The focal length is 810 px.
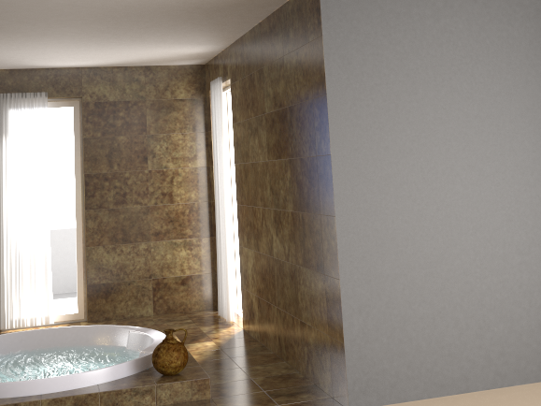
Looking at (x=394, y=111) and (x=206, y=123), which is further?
(x=206, y=123)

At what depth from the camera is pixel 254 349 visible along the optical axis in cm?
658

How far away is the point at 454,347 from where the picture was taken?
502 centimetres

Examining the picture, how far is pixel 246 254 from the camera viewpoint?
7.10 m

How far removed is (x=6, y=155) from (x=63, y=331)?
2.05 meters

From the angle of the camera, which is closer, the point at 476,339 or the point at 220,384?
the point at 476,339

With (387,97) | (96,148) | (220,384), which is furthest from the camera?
(96,148)

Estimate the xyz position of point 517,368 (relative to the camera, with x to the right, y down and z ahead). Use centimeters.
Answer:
(148, 97, 514)

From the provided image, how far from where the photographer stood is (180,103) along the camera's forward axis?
8393 mm

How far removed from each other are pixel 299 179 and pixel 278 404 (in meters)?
1.38

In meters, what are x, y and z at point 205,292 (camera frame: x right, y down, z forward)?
(-0.66, 0.87, 8.52)

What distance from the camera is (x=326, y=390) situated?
523 cm

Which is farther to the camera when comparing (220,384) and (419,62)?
(220,384)

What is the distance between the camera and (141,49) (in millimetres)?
7157

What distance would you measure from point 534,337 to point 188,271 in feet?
13.5

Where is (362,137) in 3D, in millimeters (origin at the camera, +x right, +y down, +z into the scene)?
(548, -389, 4849)

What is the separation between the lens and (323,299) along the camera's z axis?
5142 millimetres

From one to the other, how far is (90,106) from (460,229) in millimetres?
4466

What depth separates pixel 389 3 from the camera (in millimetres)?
4876

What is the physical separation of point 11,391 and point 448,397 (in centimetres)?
257

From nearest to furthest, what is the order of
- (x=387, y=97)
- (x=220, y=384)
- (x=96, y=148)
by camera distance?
(x=387, y=97) < (x=220, y=384) < (x=96, y=148)

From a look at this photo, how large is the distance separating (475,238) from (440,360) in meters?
0.74

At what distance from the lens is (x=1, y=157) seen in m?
7.92
